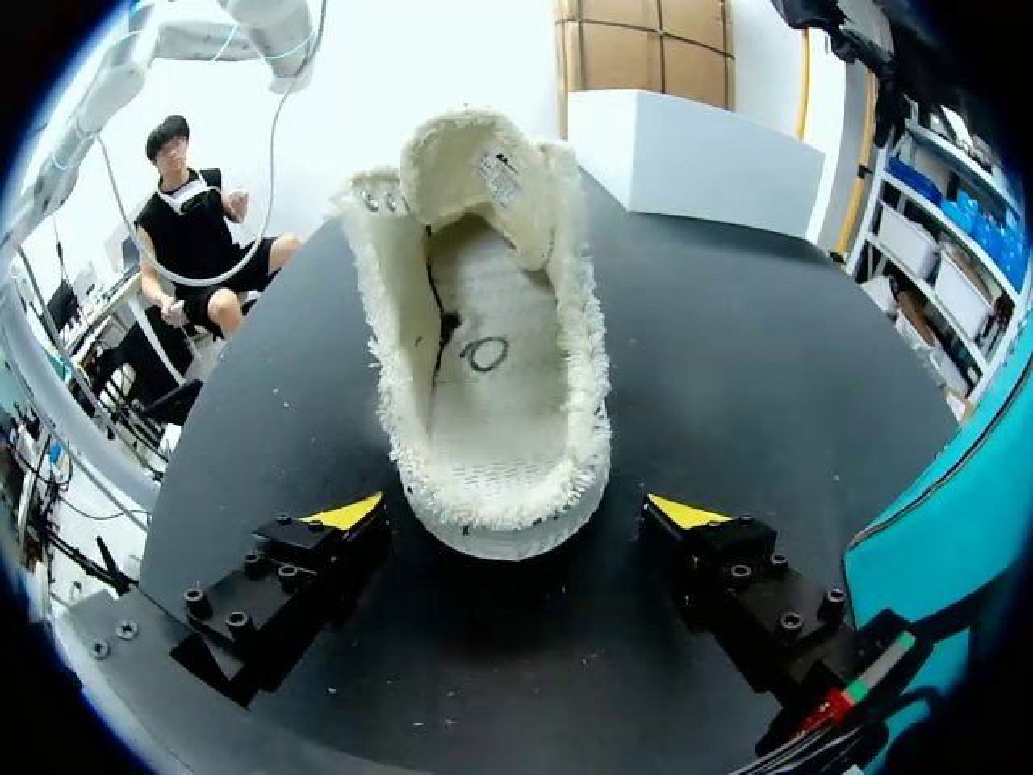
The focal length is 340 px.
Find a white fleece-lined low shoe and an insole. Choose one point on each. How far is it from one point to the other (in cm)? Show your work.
White fleece-lined low shoe: at (446, 322), depth: about 16.7 cm
Insole: at (501, 386), depth: about 14.6 cm
Offset in the image plane: about 4.3 cm
Depth offset = 16.7 - 14.6 = 2.1 cm
Straight-line distance = sqrt(offset in the image plane^2 + depth offset^2) = sqrt(4.3^2 + 2.1^2) = 4.8 cm
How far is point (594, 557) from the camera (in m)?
0.107
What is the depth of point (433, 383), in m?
0.145
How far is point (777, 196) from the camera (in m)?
0.284
